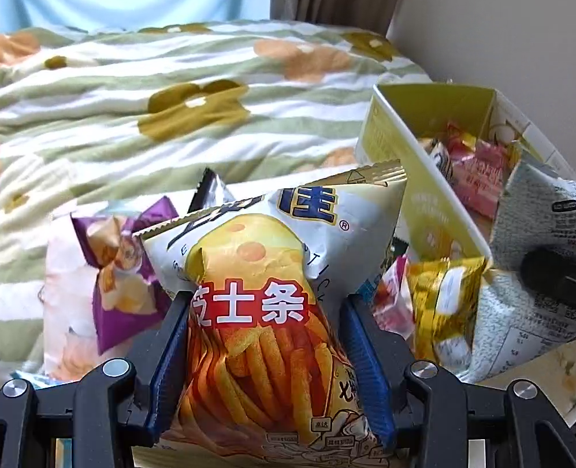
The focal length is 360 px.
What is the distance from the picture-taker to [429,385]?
0.071 m

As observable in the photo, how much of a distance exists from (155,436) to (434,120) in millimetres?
518

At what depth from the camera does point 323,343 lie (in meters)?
0.090

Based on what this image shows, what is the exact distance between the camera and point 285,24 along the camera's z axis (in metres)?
1.179

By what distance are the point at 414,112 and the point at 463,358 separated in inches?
13.10

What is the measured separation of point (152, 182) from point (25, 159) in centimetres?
32.6

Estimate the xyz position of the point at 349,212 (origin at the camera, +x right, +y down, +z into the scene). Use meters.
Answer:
(0.021, -0.007, 0.118)

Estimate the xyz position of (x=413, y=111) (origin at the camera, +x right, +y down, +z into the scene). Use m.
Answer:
(0.175, -0.166, 0.450)

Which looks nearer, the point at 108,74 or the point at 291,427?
the point at 291,427

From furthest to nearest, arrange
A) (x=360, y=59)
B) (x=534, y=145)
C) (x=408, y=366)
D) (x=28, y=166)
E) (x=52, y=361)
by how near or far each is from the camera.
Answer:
1. (x=360, y=59)
2. (x=28, y=166)
3. (x=534, y=145)
4. (x=52, y=361)
5. (x=408, y=366)

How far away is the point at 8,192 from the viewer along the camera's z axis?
0.567 m

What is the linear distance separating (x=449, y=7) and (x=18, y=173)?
1.410m

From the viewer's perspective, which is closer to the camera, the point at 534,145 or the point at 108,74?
the point at 534,145

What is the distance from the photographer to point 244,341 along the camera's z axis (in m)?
0.086

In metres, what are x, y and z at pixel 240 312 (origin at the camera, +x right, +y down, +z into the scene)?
(-0.012, 0.021, 0.092)

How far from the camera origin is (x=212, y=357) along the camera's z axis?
8.7 cm

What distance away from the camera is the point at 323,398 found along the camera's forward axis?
83 mm

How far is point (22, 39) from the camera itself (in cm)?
78.1

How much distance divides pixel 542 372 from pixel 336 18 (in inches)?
57.77

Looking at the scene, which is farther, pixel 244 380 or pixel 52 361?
pixel 52 361

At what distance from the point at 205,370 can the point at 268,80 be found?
920 millimetres

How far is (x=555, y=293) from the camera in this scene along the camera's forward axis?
4.90 inches

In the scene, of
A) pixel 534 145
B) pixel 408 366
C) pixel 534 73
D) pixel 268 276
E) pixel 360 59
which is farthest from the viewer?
pixel 360 59
